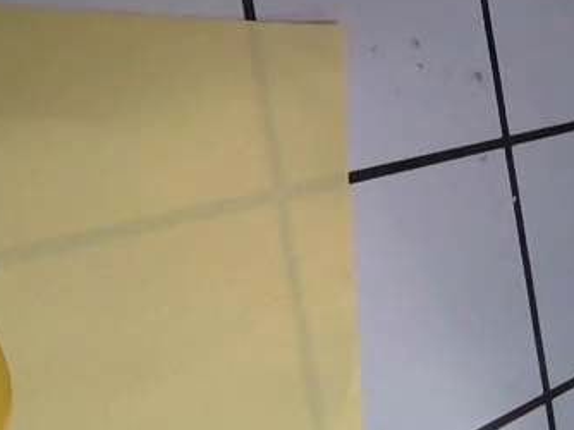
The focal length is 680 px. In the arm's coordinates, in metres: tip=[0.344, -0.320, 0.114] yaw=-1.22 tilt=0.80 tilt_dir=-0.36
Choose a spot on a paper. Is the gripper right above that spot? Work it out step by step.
Paper: at (59, 217)
Going straight down, the gripper lands at: (118, 283)
Gap right in the image ≈ -0.016 m
Gap up in the image ≈ 0.018 m
Image right, in the arm's axes = (cos(yaw), sin(yaw)) = (cos(-1.22), sin(-1.22)) = (0.344, -0.939)
Image up, in the arm's axes = (-sin(yaw), cos(yaw)) = (0.939, 0.344)
Move = gap right · image right + gap up · image up = -0.016 · (0.344, -0.939) + 0.018 · (0.939, 0.344) = (0.011, 0.021) m
New position = tip + move = (0.344, -0.320) + (0.011, 0.021) = (0.355, -0.299) m
Distance to move = √(0.011² + 0.021²) = 0.024 m
Lined up (within 0.02 m)? 0.024 ≥ 0.02, so no
